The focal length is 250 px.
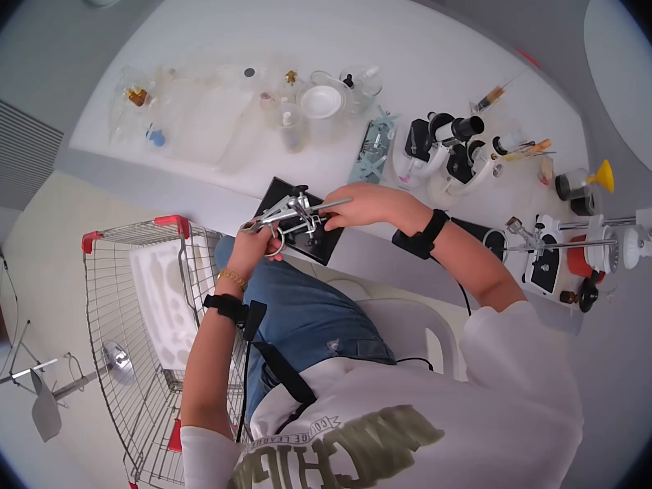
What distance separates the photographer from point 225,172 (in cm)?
56.0

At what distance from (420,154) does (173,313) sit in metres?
0.83

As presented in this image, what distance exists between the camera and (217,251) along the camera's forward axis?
2.237ft

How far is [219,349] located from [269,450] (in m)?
0.18

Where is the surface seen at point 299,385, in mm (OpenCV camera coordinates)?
(-40, 220, 346)

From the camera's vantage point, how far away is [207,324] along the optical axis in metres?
0.34

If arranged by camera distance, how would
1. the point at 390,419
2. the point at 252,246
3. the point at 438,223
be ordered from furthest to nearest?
the point at 252,246, the point at 438,223, the point at 390,419

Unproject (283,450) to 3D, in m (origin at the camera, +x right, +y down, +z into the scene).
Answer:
(-0.043, 0.214, 0.193)

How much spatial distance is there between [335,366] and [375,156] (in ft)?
1.47

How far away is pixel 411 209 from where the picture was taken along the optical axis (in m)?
0.36

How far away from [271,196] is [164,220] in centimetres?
27.8

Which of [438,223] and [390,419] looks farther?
[438,223]

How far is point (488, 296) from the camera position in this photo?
32.6cm

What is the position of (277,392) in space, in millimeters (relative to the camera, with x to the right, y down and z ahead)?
(-78, 242, 353)

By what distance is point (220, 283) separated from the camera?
388 millimetres

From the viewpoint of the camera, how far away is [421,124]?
1.561 feet

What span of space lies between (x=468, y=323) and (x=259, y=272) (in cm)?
46.1

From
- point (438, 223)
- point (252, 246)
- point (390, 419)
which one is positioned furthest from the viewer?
point (252, 246)

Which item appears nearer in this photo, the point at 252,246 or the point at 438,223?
the point at 438,223

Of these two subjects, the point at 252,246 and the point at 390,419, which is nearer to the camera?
the point at 390,419

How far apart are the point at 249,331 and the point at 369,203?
28.6 cm

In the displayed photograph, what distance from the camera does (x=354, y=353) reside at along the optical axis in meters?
0.40

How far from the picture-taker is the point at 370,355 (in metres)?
0.40
